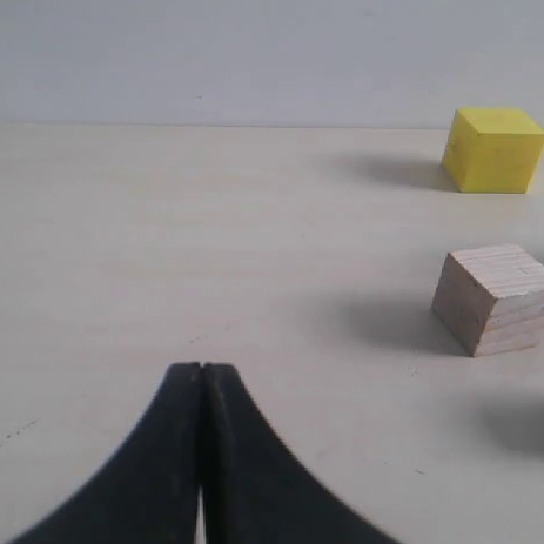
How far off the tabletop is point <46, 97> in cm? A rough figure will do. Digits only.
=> 3
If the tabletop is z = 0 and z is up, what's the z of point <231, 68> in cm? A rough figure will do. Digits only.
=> 7
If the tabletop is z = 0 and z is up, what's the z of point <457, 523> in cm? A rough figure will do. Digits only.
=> 0
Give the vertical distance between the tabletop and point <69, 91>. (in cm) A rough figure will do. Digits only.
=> 4
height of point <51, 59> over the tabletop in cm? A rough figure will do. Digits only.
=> 7
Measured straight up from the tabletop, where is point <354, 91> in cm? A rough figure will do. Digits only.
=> 4
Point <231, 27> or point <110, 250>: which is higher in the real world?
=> point <231, 27>
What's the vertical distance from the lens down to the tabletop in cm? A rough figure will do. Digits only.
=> 27
